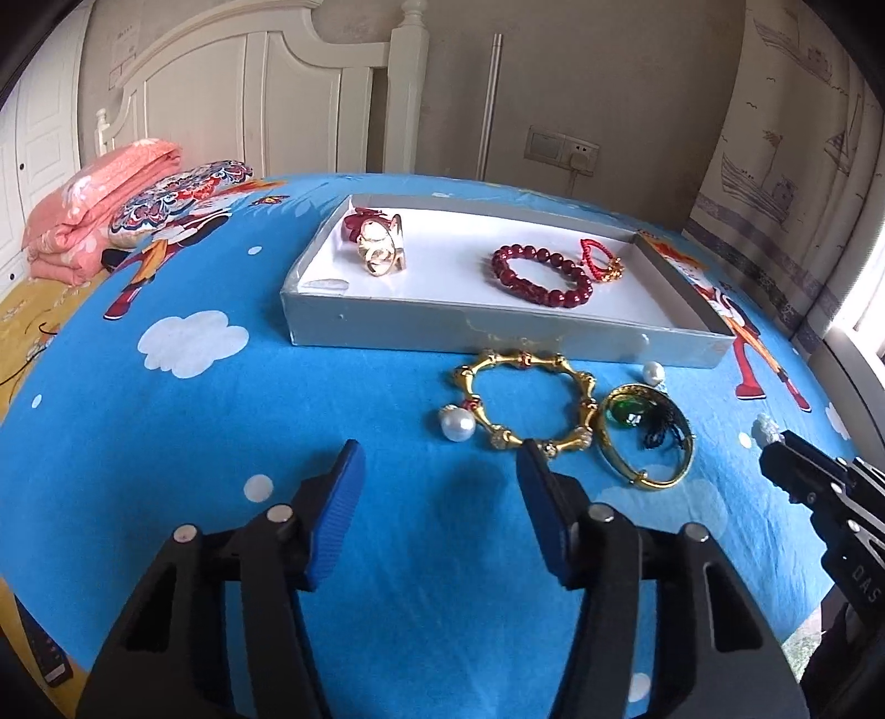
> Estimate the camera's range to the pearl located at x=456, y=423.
Approximately 13.5 cm.
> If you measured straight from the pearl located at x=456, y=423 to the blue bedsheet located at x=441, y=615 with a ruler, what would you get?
Approximately 7.4 cm.
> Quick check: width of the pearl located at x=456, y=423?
Approximately 1.4 cm.
